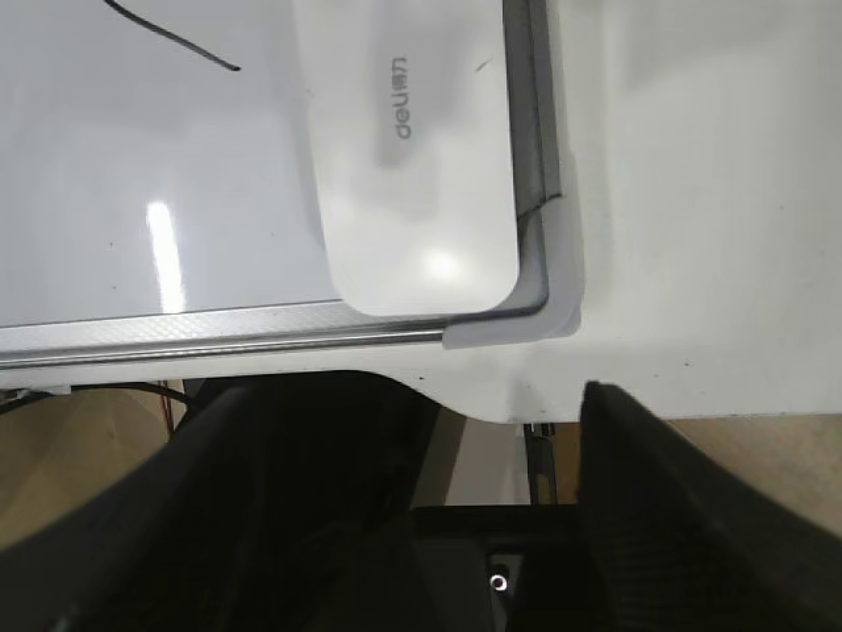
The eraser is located 3.8 inches from the end effector's fingertips.
